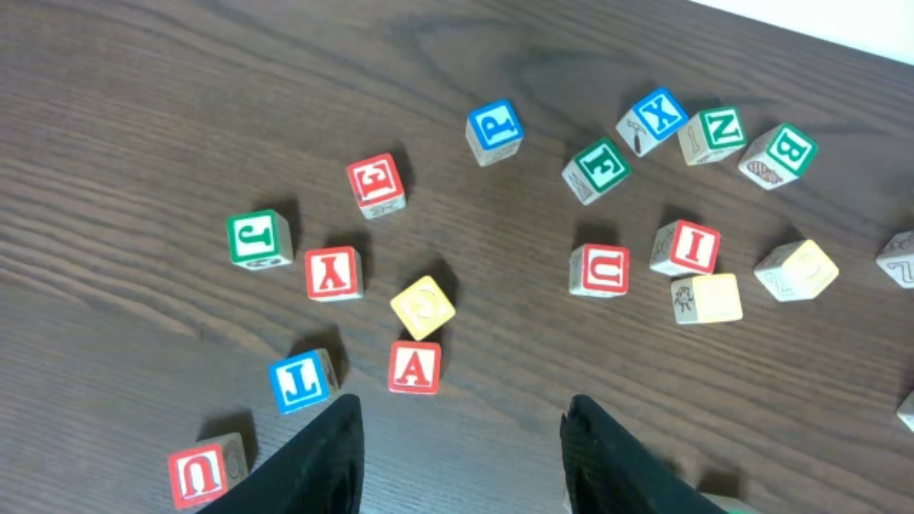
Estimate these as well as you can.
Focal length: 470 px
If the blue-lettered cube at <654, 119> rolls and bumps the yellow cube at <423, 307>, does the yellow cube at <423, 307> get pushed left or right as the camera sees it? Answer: Left
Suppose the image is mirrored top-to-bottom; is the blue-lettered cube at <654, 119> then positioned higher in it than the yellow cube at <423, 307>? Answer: No
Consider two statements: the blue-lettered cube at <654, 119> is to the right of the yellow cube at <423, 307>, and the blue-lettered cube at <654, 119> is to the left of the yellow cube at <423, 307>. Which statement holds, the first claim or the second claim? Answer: The first claim
